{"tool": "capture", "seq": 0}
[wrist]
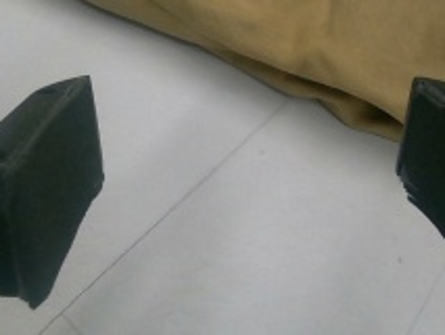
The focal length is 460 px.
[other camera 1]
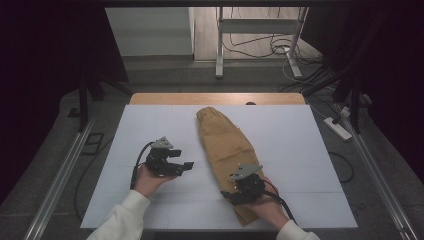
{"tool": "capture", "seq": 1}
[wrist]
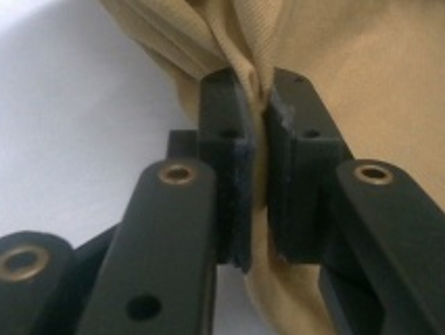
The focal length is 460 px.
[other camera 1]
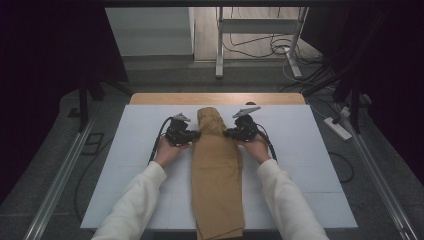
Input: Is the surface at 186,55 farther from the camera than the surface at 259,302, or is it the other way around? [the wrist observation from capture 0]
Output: surface at 186,55
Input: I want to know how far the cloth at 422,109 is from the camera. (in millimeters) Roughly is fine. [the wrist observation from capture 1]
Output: 158
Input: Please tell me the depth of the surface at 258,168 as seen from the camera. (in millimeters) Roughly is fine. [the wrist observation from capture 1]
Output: 98
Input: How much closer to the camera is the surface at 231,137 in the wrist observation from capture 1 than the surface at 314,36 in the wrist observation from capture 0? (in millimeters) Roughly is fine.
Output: 112
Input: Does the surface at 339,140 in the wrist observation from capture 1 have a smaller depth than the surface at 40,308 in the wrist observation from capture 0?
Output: yes
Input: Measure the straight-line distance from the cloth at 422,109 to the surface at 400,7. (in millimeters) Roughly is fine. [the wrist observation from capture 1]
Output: 36
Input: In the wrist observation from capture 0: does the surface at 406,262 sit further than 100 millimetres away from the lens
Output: yes
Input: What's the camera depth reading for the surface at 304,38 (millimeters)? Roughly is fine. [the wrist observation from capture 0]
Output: 197
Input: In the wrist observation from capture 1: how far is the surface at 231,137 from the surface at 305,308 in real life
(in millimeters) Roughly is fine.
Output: 51
